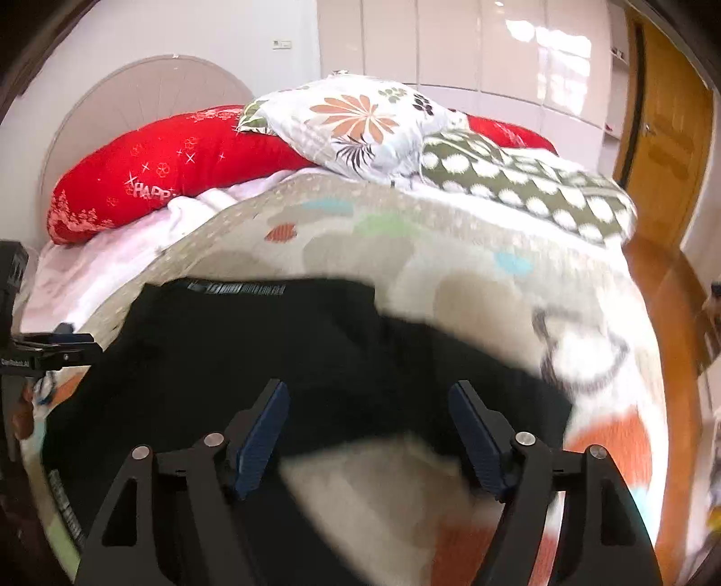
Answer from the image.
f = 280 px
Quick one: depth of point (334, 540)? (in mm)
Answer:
127 mm
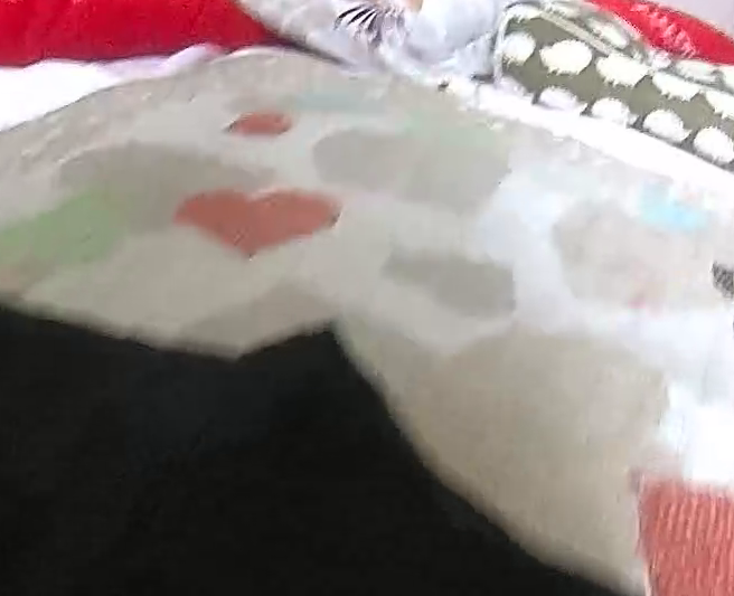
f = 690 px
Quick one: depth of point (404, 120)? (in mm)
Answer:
529 mm
